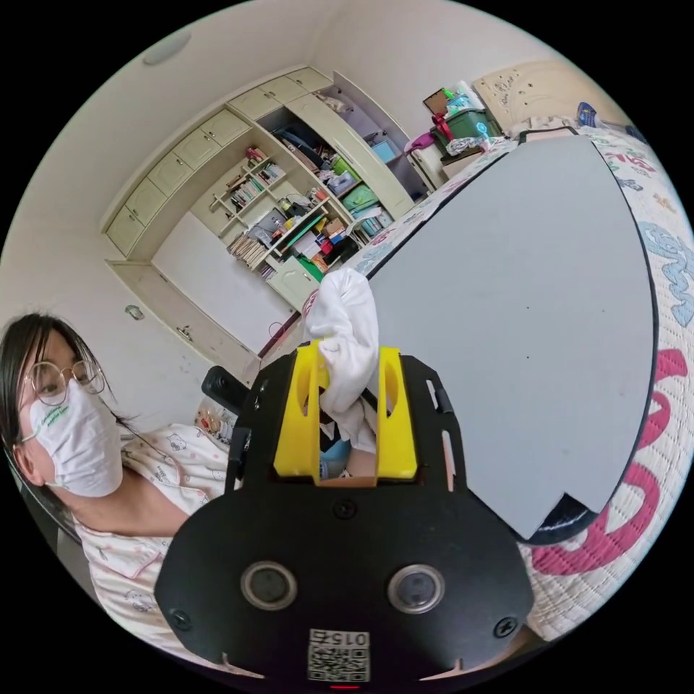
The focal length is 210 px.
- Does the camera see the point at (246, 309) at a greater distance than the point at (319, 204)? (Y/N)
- Y
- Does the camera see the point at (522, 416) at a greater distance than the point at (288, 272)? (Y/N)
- N
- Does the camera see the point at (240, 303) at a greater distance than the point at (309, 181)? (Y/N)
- Y
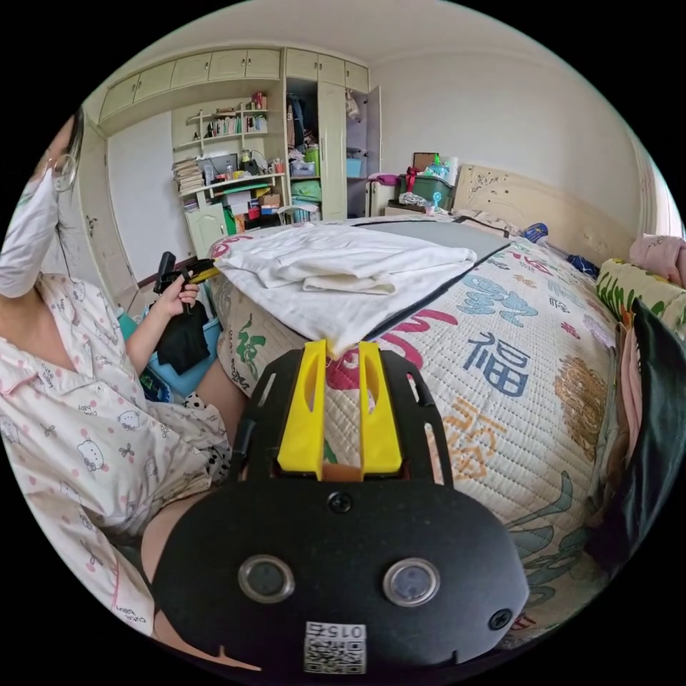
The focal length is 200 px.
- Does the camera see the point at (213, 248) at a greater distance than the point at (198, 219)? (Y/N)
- N
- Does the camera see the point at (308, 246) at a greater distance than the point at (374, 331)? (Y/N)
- Y
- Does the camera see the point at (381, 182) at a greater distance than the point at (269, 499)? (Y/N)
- Y
